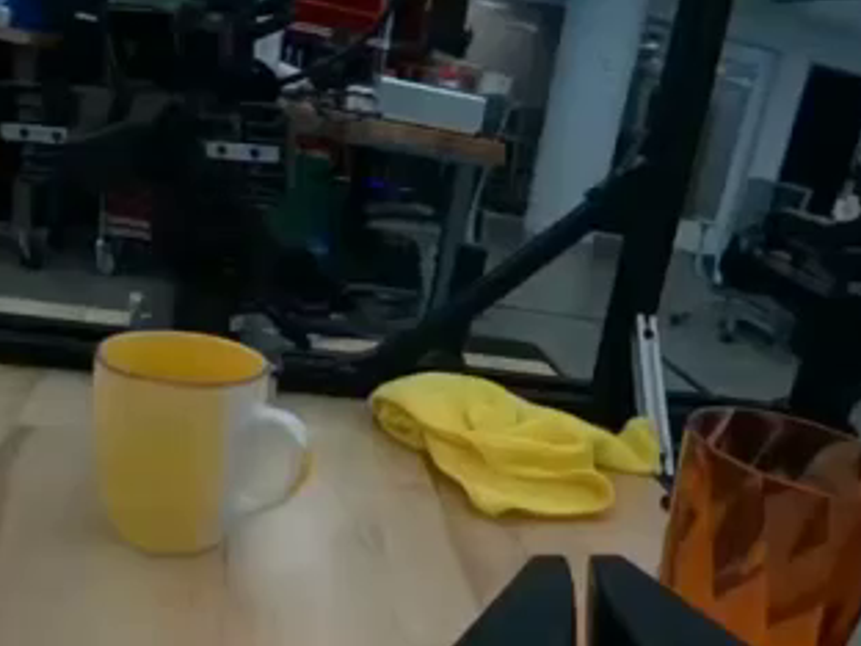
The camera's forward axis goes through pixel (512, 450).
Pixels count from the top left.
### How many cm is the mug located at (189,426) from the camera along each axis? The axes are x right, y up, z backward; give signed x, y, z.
(-15.9, 1.2, -44.1)

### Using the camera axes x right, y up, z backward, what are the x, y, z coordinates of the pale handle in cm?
(-12.7, 1.4, -46.9)

